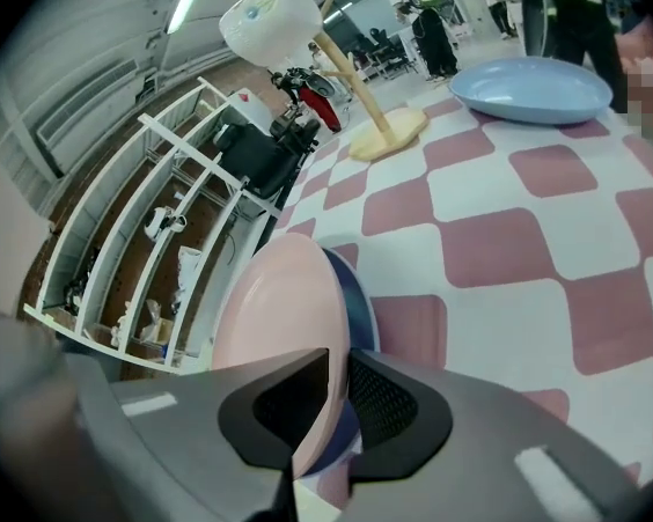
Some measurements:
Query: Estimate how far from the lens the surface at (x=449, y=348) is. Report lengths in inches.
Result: Its depth is about 4 inches.
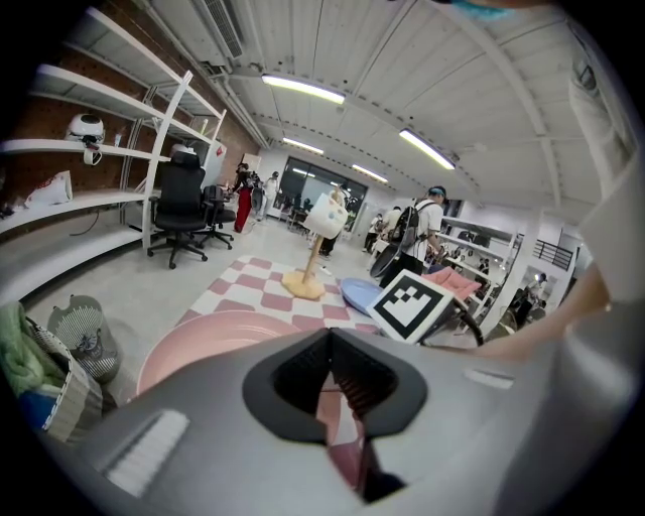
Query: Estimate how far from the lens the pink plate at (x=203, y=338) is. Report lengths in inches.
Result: Its depth is about 7 inches.
